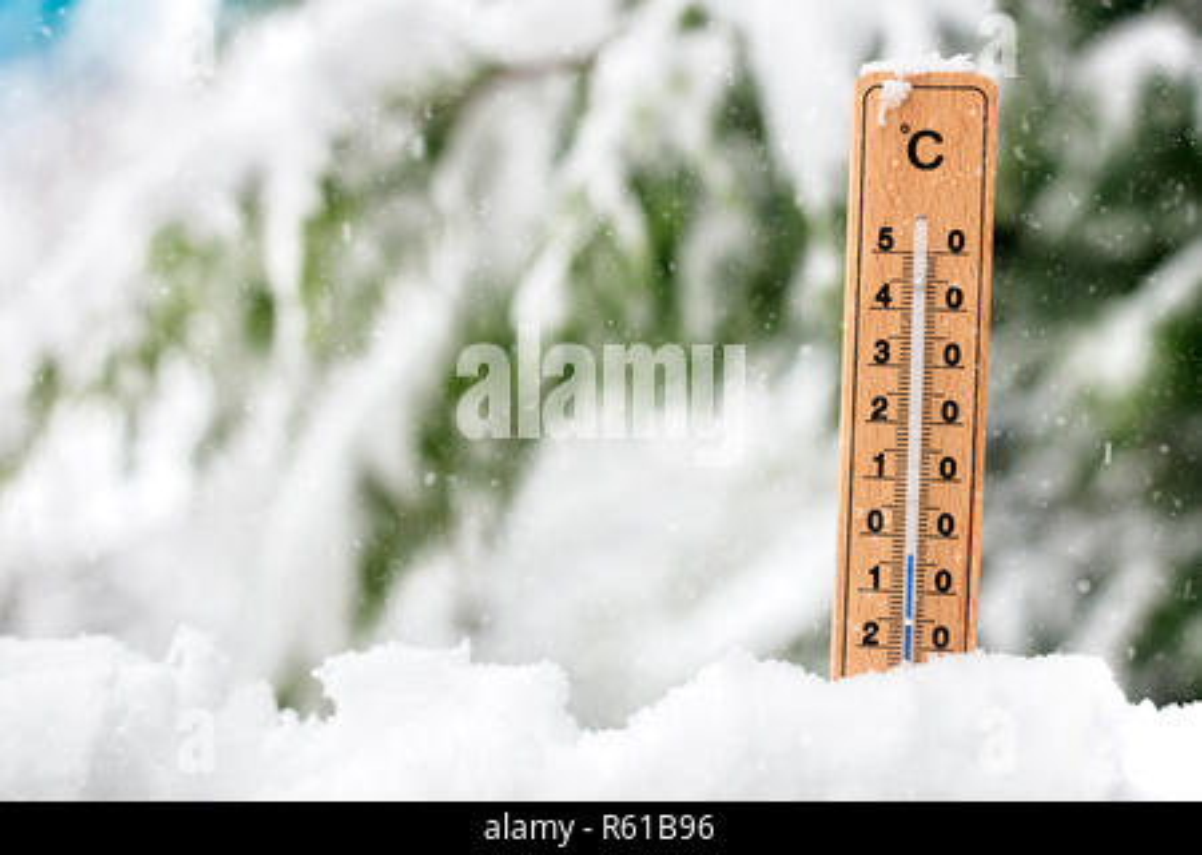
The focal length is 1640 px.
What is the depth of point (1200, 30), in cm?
49.0
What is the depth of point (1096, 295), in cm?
49.6
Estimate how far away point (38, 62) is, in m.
0.514
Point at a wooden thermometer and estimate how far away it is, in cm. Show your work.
Position in the image: (912, 367)
Opposite edges: (901, 661), (928, 73)
Size in pixels = sqrt((928 - 901)^2 + (661 - 73)^2) = 589 px
Real size ≈ 16.5 cm
Depth = focal length * real size / size in pixels = 1640 * 16.5 / 589 = 45.9 cm
